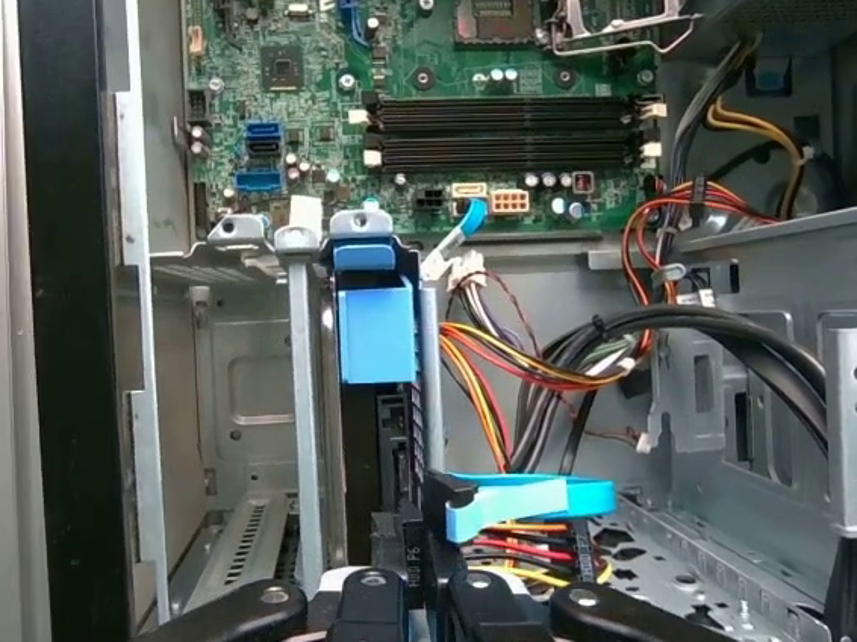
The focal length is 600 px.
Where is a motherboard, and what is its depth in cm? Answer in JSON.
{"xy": [394, 79], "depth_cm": 31.1}
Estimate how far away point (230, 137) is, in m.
0.306
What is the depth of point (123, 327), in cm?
15.1
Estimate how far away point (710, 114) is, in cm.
29.8
